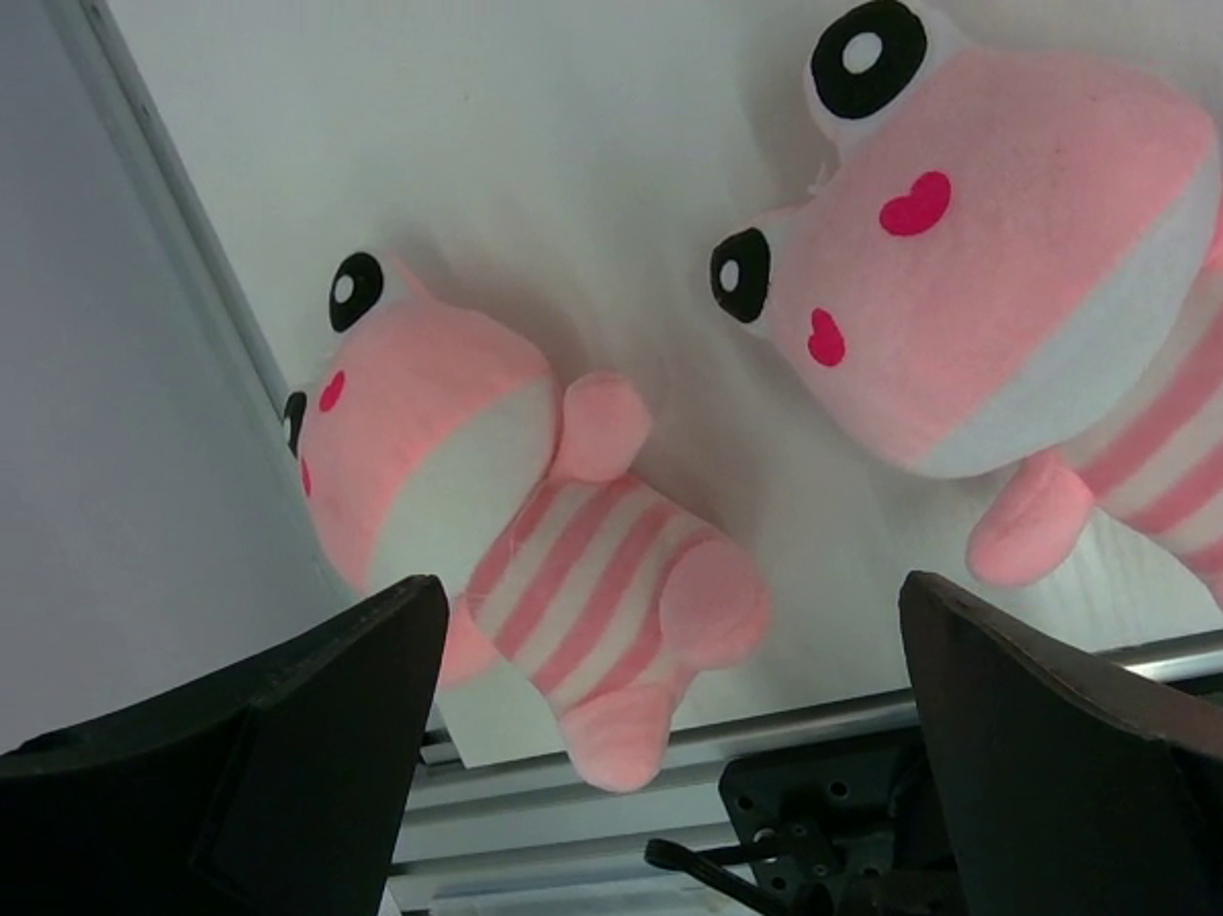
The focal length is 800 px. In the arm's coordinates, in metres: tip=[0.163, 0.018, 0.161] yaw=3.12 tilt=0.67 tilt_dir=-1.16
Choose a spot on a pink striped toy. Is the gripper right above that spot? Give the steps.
Pink striped toy: pixel (1029, 277)
Going straight down, the gripper lands at: (807, 438)
Offset right in the image ≈ 0.061 m
Offset up in the image ≈ 0.056 m
Image right, in the arm's axes = (cos(yaw), sin(yaw)) = (cos(3.12), sin(3.12)) = (-1.000, 0.022)
Image up, in the arm's axes = (-sin(yaw), cos(yaw)) = (-0.022, -1.000)
Move = offset right × image right + offset up × image up = 0.061 × (-1.000, 0.022) + 0.056 × (-0.022, -1.000) = (-0.062, -0.055) m
Goal = tip + move = (0.163, 0.018) + (-0.062, -0.055) = (0.101, -0.037) m
Length of the move = √((-0.062)² + (-0.055)²) = 0.083 m
Lined up (within 0.02 m)? 0.083 ≥ 0.02, so no
